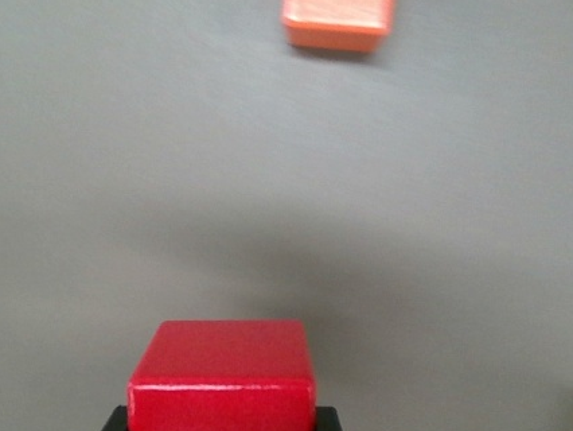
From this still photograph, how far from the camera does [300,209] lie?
314 mm

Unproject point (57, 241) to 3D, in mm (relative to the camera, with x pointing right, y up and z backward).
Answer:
(-146, -17, -324)

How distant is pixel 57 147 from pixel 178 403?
23.6 cm

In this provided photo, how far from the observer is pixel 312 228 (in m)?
0.315

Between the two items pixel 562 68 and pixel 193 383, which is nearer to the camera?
pixel 193 383

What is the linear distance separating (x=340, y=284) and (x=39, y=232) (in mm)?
193

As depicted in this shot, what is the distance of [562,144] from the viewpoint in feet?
0.991

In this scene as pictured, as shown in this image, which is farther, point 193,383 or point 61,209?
point 61,209

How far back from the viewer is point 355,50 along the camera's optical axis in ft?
0.983

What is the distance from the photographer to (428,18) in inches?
11.68

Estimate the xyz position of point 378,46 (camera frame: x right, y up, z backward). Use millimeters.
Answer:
(51, 95, -300)

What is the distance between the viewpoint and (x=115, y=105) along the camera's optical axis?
0.311m

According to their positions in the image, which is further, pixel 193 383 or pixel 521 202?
pixel 521 202

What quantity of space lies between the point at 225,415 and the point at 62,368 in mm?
248

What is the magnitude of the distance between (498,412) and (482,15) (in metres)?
0.234

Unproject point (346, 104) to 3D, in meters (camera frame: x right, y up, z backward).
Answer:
(0.034, 0.063, -0.305)

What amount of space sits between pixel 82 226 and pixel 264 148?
0.125 meters

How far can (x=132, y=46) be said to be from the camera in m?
0.306

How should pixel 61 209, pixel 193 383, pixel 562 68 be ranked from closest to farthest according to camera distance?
1. pixel 193 383
2. pixel 562 68
3. pixel 61 209

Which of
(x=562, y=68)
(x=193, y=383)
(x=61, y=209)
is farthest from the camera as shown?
(x=61, y=209)

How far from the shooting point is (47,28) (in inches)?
12.10

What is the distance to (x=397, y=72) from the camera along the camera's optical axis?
301 mm

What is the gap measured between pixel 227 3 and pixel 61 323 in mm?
225
